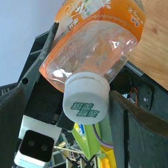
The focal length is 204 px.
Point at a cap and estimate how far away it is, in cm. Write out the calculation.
Pixel: (86, 98)
Edge pixels: (85, 124), (87, 72)
Size in the image = √((87 - 85)² + (124 - 72)²) = 52 px
Physical size ≈ 3.7 cm
Distance = focal length × physical size / size in the image = 204 × 3.7 / 52 = 14.5 cm
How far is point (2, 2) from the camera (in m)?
0.65
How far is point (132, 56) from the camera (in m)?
0.54
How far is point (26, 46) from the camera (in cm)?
74.0
